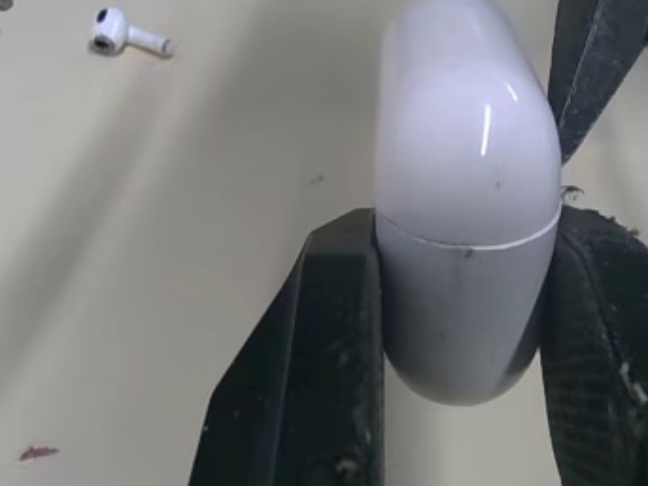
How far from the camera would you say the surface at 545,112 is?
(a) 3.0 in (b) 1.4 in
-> a
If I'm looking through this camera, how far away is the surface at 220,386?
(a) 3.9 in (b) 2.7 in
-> b
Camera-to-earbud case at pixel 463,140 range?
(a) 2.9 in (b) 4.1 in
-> a
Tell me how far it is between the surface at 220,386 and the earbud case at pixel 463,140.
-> 1.3 in
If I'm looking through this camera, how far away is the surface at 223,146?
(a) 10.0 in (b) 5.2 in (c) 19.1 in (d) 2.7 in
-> a
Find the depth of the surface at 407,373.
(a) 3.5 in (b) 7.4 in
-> a
